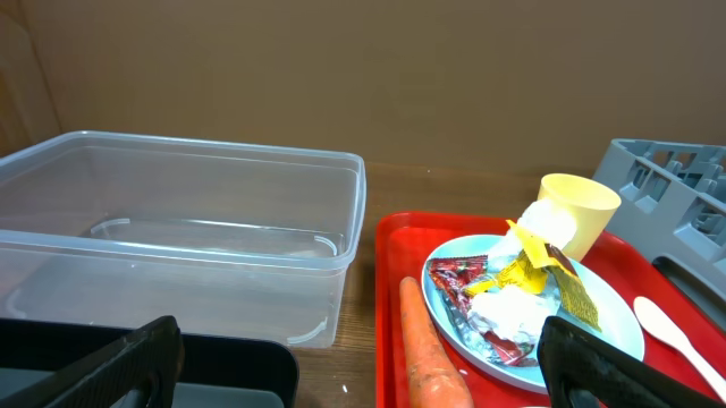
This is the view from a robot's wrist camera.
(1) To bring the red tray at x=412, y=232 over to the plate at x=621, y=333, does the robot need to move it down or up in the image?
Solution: down
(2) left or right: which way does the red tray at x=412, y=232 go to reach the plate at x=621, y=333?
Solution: right
